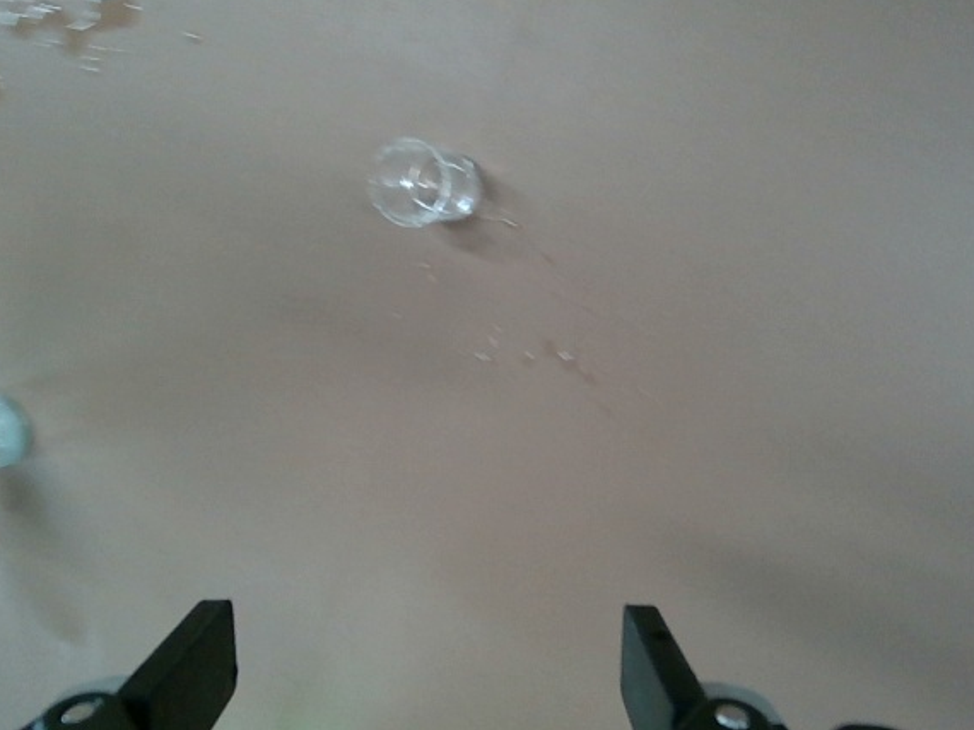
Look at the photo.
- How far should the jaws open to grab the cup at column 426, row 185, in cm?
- Probably around 5.1 centimetres.
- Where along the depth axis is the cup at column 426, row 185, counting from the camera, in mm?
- Roughly 431 millimetres.
